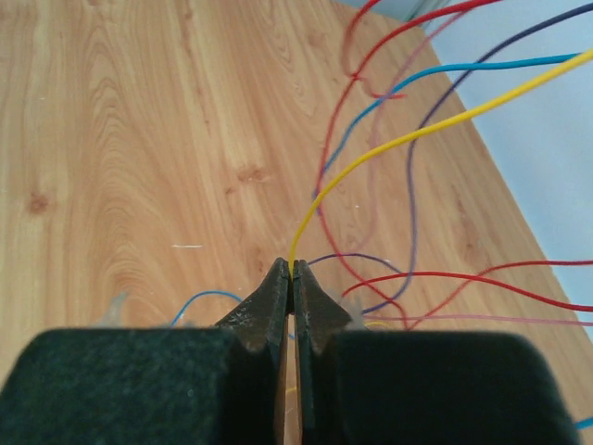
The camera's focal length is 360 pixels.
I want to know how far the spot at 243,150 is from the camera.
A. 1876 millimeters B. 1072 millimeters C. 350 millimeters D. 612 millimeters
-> C.
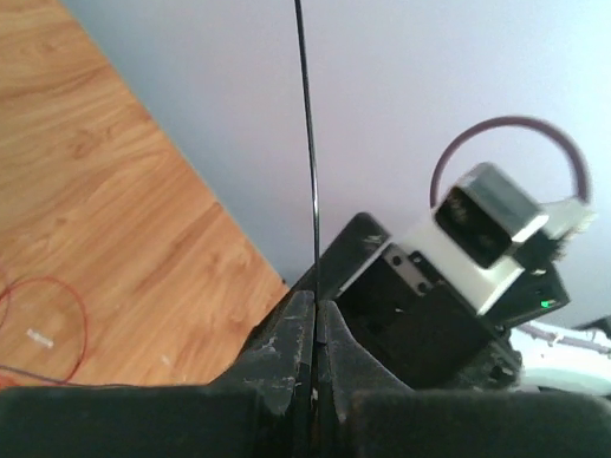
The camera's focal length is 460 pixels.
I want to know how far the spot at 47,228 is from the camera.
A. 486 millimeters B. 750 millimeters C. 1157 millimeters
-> A.
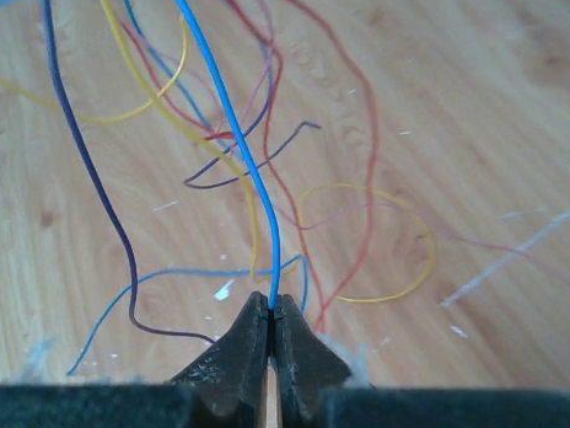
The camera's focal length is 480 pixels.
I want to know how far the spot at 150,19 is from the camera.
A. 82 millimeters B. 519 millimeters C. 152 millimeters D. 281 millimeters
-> B.
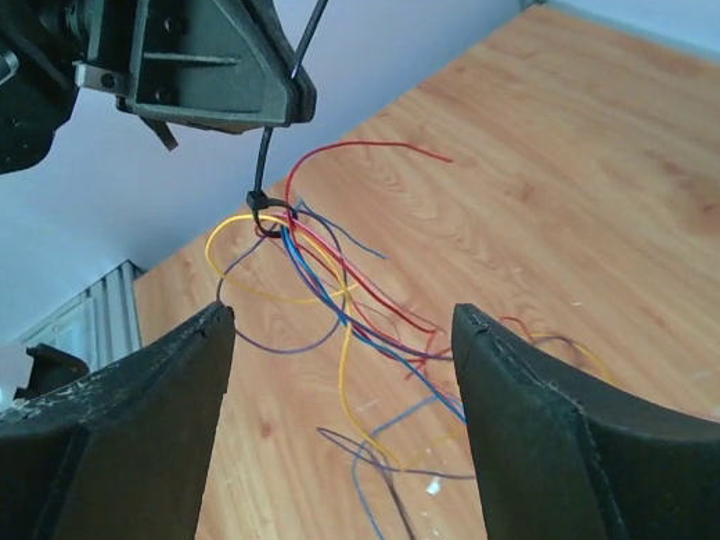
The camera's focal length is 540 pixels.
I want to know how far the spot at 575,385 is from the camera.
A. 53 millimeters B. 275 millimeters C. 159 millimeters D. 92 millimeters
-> D.
